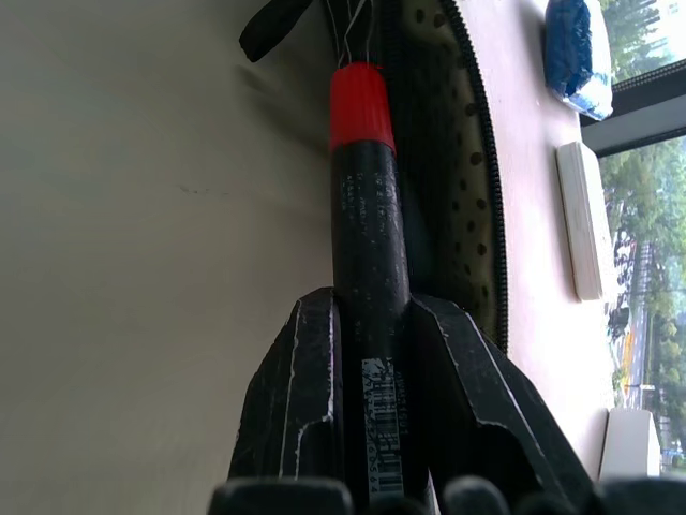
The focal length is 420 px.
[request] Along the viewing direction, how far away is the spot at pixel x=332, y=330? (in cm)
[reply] 7.6 centimeters
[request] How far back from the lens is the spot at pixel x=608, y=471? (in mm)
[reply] 370 millimeters
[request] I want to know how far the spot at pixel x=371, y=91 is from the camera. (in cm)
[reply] 11.4 centimeters
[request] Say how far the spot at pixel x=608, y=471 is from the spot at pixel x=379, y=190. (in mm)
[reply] 409 millimeters
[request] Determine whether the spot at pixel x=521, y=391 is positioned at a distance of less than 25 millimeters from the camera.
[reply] No
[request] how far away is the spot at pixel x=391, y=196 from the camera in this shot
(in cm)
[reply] 10.1 centimeters
